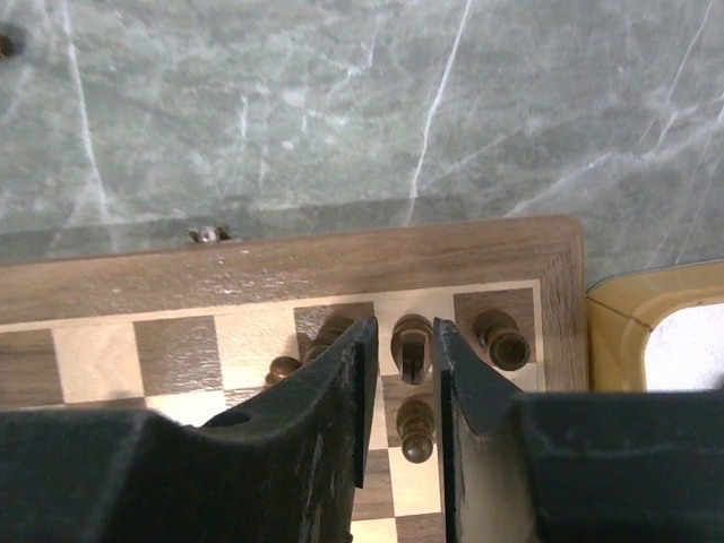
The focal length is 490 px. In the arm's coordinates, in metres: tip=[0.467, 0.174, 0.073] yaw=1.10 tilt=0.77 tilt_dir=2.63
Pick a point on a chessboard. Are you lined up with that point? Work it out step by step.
Chessboard: pixel (153, 330)
Spot straight below the gripper: (405, 307)
Offset right in the picture ≈ -0.097 m
Offset up in the picture ≈ -0.009 m
Picture right, in the arm's axes = (cos(yaw), sin(yaw)) = (cos(1.10), sin(1.10)) = (0.454, 0.891)
Picture up, in the arm's axes = (-sin(yaw), cos(yaw)) = (-0.891, 0.454)
Move = offset right · picture right + offset up · picture up = -0.097 · (0.454, 0.891) + (-0.009) · (-0.891, 0.454) = (-0.036, -0.091) m
Goal = tip + move = (0.467, 0.174) + (-0.036, -0.091) = (0.431, 0.083) m
Distance to move = √((-0.036)² + (-0.091)²) = 0.098 m
Lined up (within 0.02 m)? 0.098 ≥ 0.02, so no
